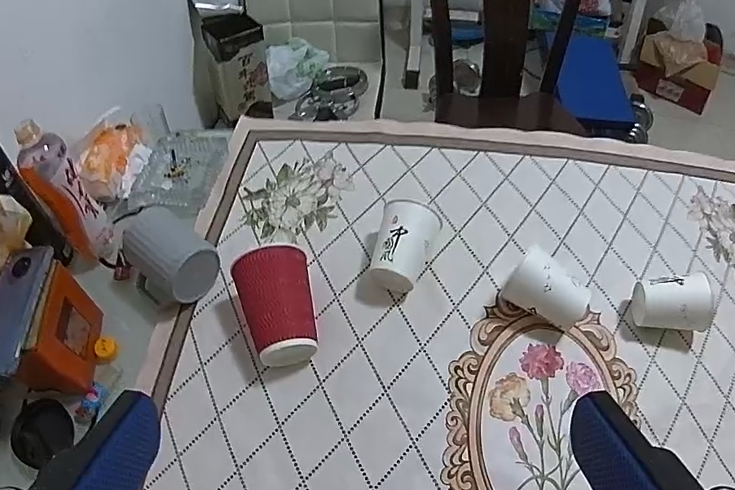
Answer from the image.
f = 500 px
Where would you grab the grey cup near x=171, y=258, its right or left side, to pull it out toward the nearest side edge of the image?
[1] right
[2] left
Answer: 2
Which half of the picture would contain the grey cup near x=171, y=258, right or left, after a flip that keeps the left and right edges where they are?
[1] left
[2] right
Answer: 1
